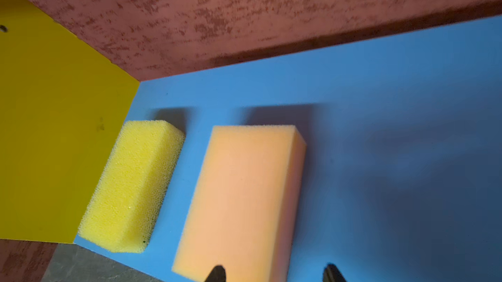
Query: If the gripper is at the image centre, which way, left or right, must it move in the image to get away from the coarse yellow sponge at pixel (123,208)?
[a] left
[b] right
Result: b
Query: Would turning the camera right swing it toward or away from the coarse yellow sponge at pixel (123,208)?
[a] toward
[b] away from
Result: b
